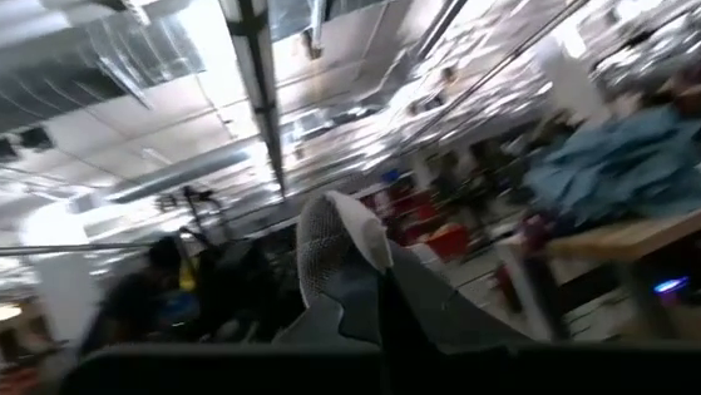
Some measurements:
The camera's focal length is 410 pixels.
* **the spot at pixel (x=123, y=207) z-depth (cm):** 456.3
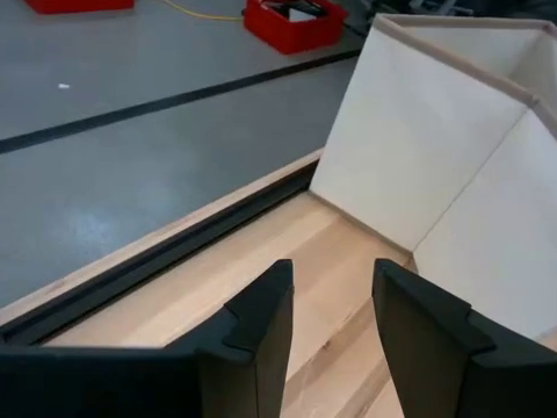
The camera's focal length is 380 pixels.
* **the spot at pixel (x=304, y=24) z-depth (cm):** 205.5
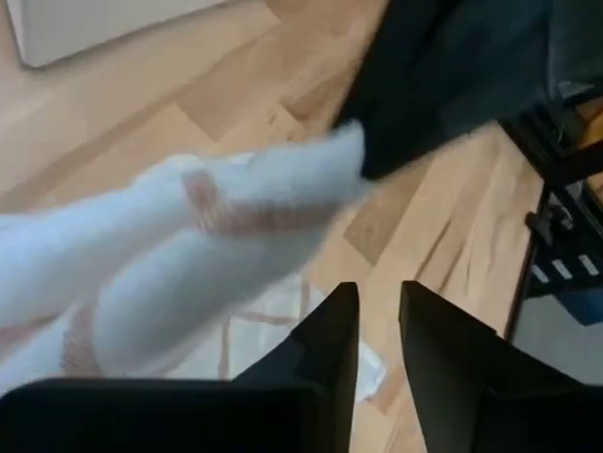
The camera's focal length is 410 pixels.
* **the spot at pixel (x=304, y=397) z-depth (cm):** 3.8
